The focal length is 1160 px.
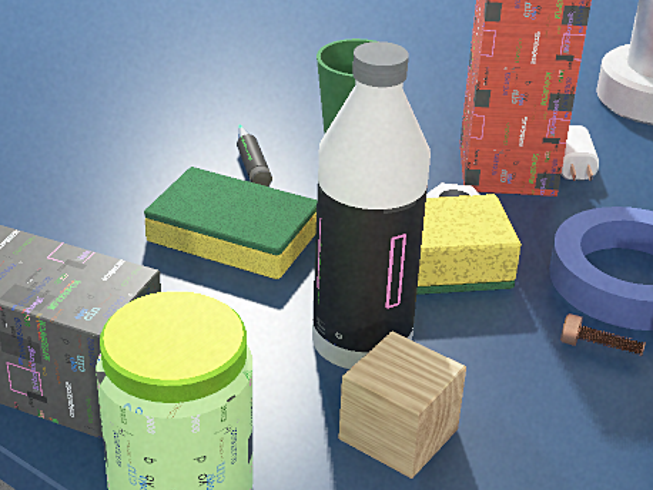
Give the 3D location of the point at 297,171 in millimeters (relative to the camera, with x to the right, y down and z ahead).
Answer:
(-23, -58, 911)

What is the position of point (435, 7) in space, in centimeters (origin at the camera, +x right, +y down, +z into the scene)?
(11.1, -24.2, 118.2)

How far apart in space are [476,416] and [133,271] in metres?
0.220

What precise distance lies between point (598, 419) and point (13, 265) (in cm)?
35.5

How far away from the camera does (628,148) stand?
0.958 metres

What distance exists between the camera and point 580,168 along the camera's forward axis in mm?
907

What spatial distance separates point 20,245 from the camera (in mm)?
680

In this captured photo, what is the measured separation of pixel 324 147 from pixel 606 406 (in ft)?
0.762

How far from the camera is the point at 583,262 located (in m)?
0.782

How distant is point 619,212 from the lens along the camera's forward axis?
834 mm

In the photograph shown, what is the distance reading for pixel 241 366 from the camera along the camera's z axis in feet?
1.872

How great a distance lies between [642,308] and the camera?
75.3 cm

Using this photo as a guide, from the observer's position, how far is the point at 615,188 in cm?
90.6

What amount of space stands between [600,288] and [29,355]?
365 mm
